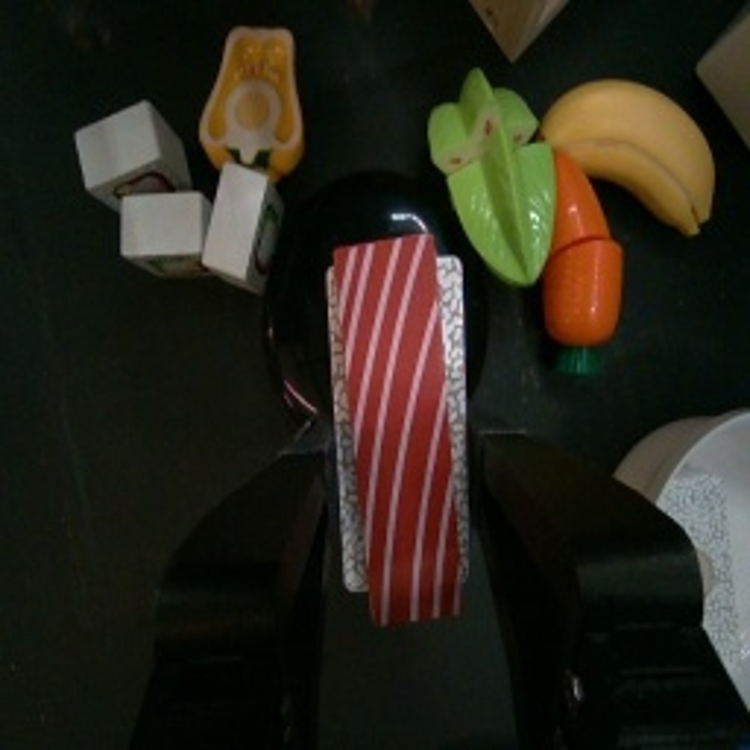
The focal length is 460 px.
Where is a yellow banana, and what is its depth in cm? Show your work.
Pixel: (637, 142)
Endpoints: (564, 96), (713, 189)
Apparent span = sqrt((713 - 564)**2 + (189 - 96)**2) = 176 px
Real span ~ 8.2 cm
Distance = focal length * real span / apparent span = 460 * 8.2 / 176 = 21.4 cm
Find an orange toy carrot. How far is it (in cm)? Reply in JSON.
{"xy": [584, 285], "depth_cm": 20.9}
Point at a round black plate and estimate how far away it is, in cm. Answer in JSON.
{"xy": [376, 224], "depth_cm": 23.0}
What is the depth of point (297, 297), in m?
0.229
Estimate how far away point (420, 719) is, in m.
0.232
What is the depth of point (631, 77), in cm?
24.9
